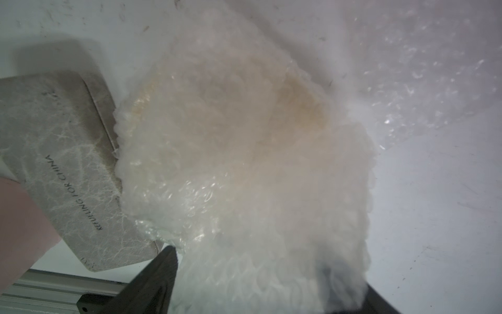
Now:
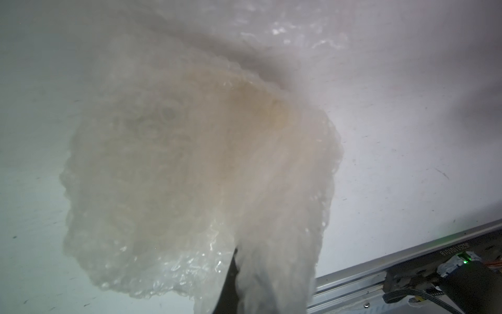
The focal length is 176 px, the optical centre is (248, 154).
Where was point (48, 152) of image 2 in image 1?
[404, 167]
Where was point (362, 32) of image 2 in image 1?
out of view
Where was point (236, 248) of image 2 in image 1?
moved
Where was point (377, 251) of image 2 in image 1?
out of view
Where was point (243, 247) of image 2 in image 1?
moved
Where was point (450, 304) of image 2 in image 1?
out of view
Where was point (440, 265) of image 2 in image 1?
out of view
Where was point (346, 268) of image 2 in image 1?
out of view
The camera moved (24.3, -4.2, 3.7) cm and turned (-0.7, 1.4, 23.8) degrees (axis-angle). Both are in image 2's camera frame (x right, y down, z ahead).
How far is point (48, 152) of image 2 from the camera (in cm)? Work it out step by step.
Match in image 1: (404, 167)
Lens distortion: small
Without the rotation = (404, 167) rotated by (0.7, -1.4, -23.8) degrees = (389, 103)
Shift in x = 389 - 48 = 341 px
Pixels from centre = 389 - 248 = 141 px
Depth = (focal length · move right - pixels from centre · move ahead) / shift = (176 · 24.3 - 141 · 3.7) / 341 = (4276.8 - 521.7) / 341 = 3755.1 / 341 = 11.0 cm
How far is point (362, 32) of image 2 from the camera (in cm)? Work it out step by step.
Match in image 1: out of view, so can't triangulate
Depth by eye ≈ 11.3 cm
